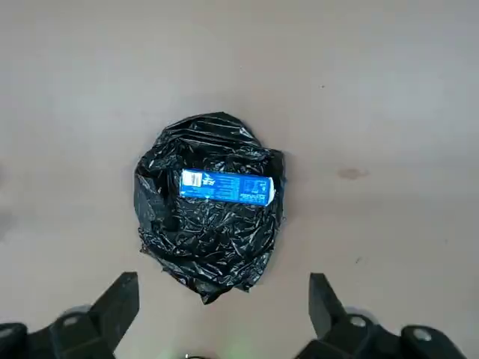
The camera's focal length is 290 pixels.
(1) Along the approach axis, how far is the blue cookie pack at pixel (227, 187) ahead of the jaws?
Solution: 41.9 cm
